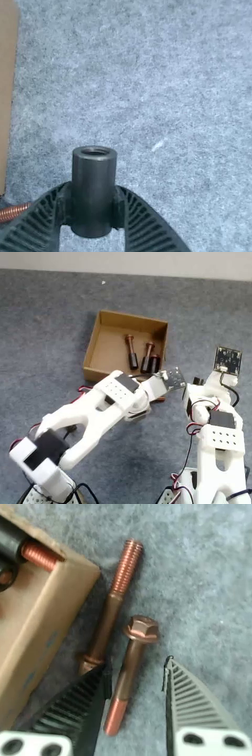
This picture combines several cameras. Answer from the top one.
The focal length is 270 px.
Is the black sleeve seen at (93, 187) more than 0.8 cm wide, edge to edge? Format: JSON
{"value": true}
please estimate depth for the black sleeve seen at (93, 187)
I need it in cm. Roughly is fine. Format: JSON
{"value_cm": 11}
